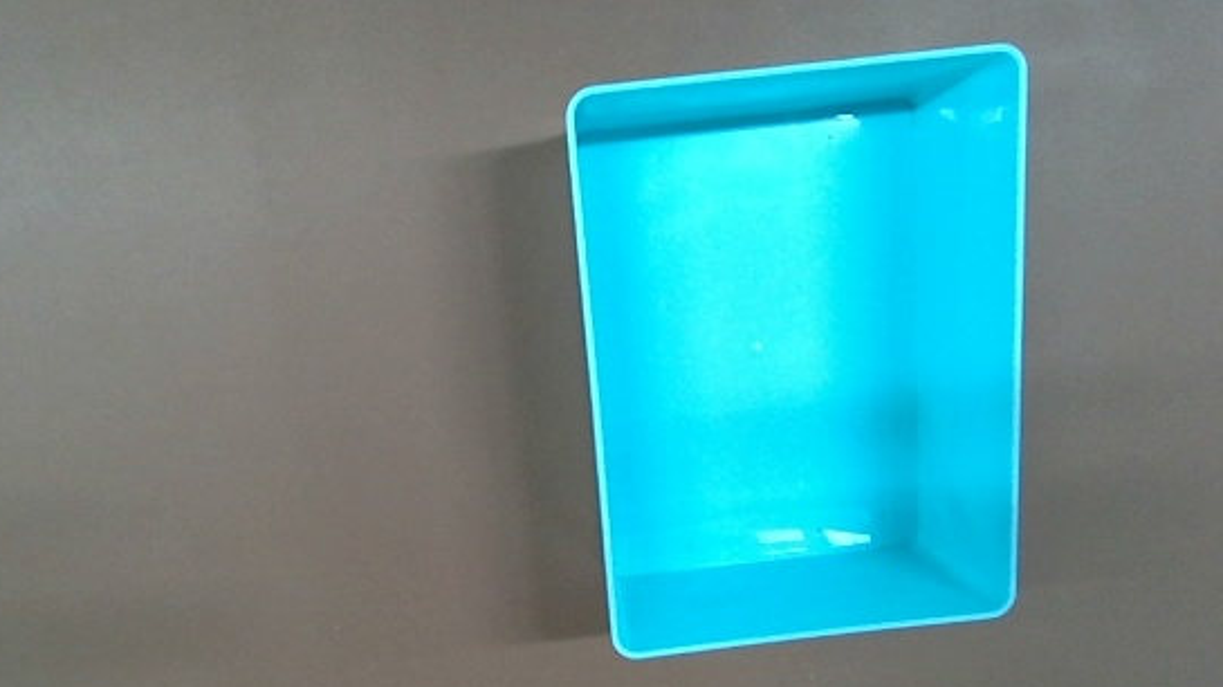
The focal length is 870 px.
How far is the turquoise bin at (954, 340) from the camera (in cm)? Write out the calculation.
Real size ≈ 25.2 cm
Opposite edges: (589, 372), (1021, 334)
Apparent size = √((1021 - 589)² + (372 - 334)²) = 434 px
Distance from the camera = focal length × real size / apparent size = 870 × 25.2 / 434 = 50.5 cm
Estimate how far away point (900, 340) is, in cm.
57.9
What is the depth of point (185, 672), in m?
0.618
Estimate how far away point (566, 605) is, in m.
0.614
